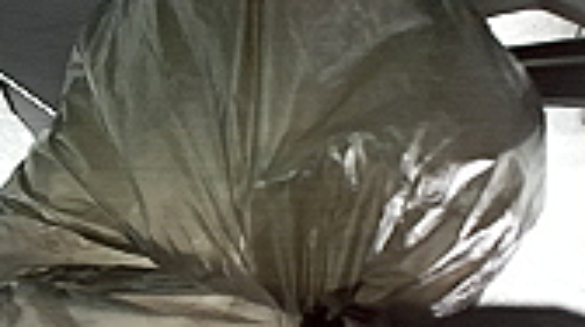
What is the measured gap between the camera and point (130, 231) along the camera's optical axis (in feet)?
0.493

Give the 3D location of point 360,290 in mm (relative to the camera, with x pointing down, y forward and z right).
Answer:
(58, 145, 31)

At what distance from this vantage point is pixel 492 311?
158 millimetres

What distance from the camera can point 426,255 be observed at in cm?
13.9

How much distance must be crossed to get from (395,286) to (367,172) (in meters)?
0.058

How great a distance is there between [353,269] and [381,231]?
0.86 inches

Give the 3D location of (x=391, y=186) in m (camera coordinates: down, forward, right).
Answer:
(0.009, 0.131, 0.041)

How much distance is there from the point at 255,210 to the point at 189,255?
0.042 m

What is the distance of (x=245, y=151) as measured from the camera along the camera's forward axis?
13.3cm

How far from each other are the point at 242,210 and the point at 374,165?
2.30 inches

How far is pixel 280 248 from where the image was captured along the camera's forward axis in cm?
13.7

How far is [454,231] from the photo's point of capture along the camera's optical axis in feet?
0.454

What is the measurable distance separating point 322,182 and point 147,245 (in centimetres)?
8.8

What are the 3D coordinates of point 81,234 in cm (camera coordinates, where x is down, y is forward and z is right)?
(3.6, 15.8, -10.6)

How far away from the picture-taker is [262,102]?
0.432ft

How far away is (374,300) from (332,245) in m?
0.038

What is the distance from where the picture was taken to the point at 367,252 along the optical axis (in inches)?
5.45

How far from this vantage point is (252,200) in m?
0.132
